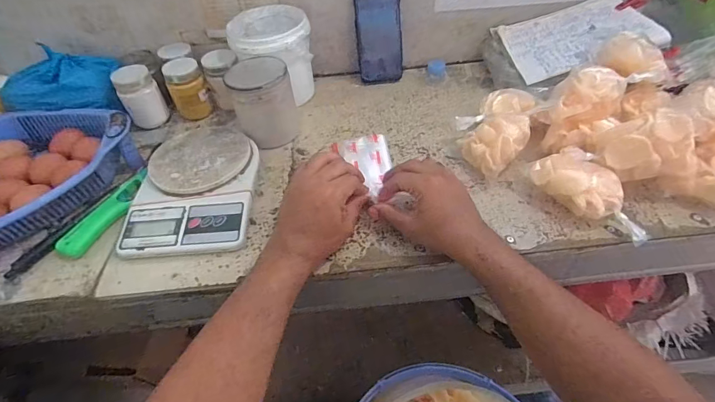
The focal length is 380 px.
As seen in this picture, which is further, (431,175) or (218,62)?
(218,62)

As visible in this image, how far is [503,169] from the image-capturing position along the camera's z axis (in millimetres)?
493

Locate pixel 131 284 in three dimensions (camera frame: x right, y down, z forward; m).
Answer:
(-0.250, 0.093, 0.426)

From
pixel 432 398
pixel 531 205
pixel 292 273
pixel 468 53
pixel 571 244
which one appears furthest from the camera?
pixel 468 53

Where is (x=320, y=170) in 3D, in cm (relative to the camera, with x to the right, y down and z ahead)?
(-4.1, -3.4, 42.1)

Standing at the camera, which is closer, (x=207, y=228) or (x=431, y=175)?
(x=431, y=175)

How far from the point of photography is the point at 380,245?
1.456 feet

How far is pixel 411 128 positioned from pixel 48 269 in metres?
0.502

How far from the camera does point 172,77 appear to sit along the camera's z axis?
584mm

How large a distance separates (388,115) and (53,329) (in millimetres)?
522

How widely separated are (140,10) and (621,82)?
701 mm

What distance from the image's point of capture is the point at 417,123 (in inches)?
23.47

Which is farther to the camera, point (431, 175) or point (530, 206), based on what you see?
point (530, 206)

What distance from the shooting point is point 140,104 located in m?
0.591

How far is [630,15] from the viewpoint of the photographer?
0.603 m

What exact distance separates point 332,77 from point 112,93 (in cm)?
35.8

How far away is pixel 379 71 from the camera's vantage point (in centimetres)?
66.5

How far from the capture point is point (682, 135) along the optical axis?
1.388ft

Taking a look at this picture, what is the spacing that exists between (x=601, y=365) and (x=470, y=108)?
40.4 centimetres

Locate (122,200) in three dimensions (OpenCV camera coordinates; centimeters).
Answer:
(-31.1, -0.1, 50.7)

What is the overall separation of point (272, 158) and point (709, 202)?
1.780 ft

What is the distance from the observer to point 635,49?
0.497 m

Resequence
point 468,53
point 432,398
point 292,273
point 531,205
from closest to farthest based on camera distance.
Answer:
point 292,273 < point 531,205 < point 432,398 < point 468,53
